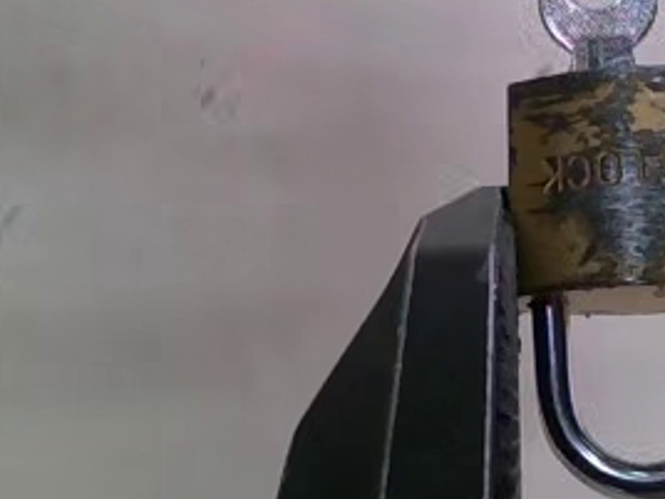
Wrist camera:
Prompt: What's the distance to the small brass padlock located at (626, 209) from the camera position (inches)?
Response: about 3.5in

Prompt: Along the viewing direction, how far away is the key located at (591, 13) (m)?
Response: about 0.101m

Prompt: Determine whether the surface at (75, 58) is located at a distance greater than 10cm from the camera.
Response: yes

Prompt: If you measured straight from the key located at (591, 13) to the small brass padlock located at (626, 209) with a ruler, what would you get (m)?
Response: about 0.025m

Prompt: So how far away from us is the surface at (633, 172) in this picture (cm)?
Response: about 8.9cm

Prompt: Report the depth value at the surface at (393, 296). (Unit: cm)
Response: about 7.6cm

